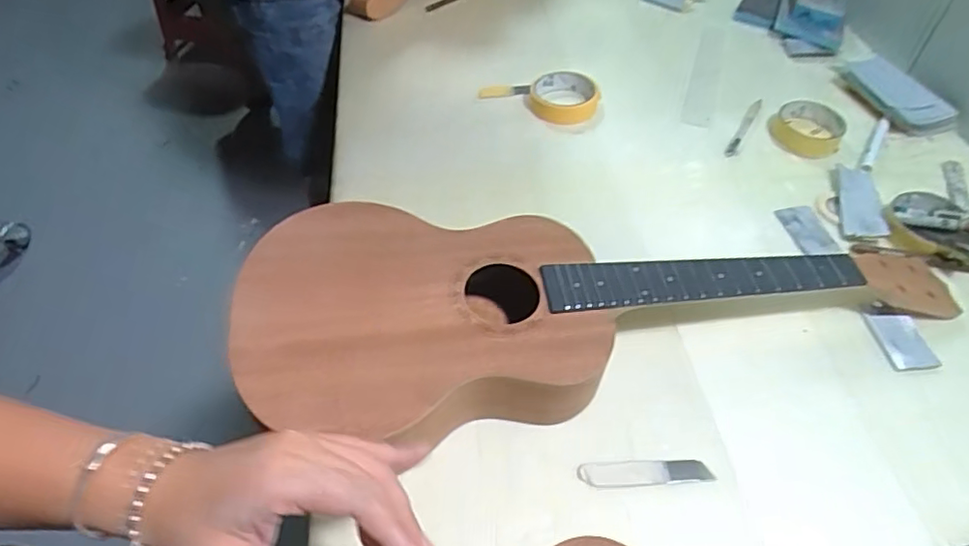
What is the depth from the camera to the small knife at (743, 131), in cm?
73.3
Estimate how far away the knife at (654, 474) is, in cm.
46.9
